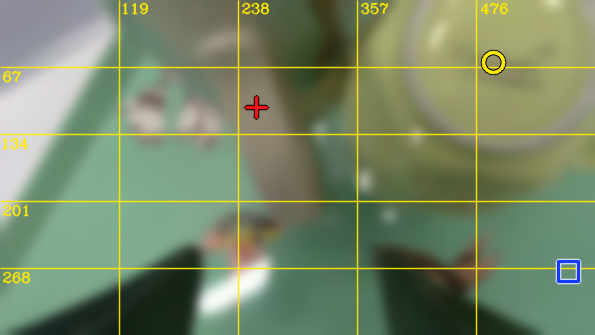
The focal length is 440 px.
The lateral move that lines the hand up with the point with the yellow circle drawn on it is 5.1 centimeters right.
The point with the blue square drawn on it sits 14.4 centimeters from the gripper's fingertips.
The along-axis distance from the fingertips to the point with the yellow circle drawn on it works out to 1.2 centimeters.
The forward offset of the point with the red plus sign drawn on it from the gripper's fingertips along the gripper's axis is 2.2 centimeters.
